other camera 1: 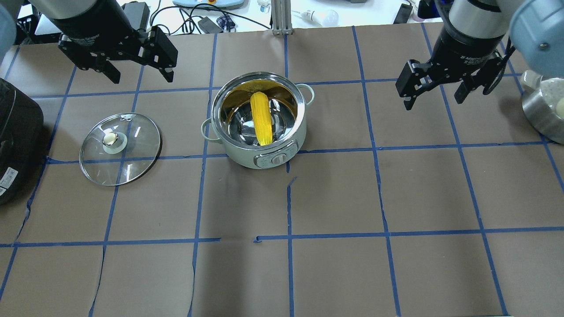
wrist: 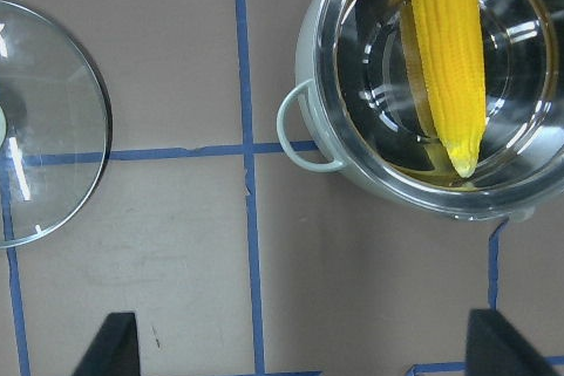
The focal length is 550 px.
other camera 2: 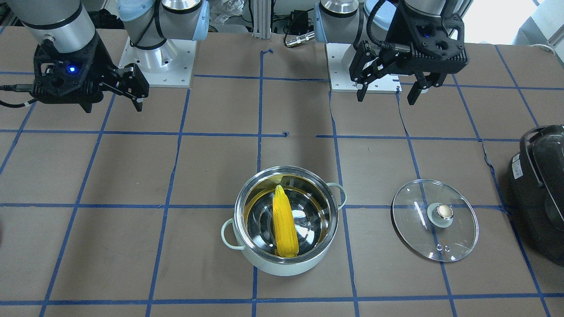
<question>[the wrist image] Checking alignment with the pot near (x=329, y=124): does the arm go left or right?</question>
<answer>Right.</answer>
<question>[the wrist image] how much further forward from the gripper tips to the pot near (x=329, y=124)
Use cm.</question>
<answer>24.5 centimeters.</answer>
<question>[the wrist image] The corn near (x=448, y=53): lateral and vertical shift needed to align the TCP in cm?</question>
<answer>Right: 12.9 centimeters and up: 9.0 centimeters.</answer>
